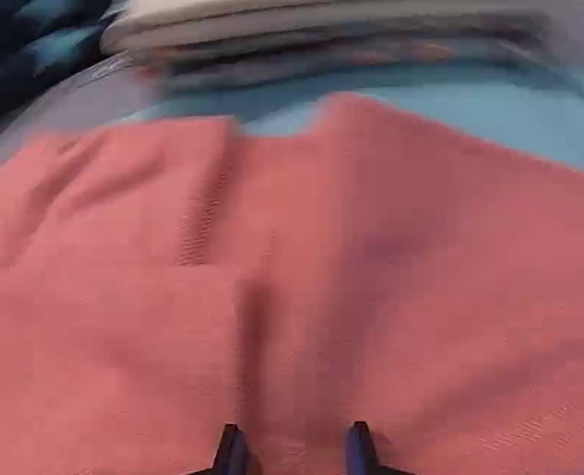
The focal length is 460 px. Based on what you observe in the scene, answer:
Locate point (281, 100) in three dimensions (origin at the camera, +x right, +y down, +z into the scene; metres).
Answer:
(-0.005, -0.063, 0.203)

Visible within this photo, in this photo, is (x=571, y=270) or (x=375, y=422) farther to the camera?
(x=571, y=270)

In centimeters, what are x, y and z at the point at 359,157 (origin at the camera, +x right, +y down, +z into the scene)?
(2.2, -2.7, 14.8)

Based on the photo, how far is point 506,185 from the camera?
0.153 m

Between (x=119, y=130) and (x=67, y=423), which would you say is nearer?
(x=67, y=423)

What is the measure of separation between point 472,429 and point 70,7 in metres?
0.382

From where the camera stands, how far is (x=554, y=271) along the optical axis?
131mm

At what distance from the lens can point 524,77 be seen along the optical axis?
0.207 m

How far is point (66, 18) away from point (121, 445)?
0.331 meters

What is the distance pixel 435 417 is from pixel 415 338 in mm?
24

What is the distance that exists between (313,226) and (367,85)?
95 millimetres

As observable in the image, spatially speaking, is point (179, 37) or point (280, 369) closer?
point (280, 369)

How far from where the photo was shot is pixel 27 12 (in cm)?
27.0

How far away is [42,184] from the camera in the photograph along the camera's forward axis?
0.190 metres

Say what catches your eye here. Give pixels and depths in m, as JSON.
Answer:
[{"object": "garment", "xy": [84, 374], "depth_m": 0.133}]

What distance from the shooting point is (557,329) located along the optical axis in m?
0.118

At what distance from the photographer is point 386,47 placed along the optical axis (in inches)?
7.99

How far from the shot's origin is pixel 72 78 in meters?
0.281
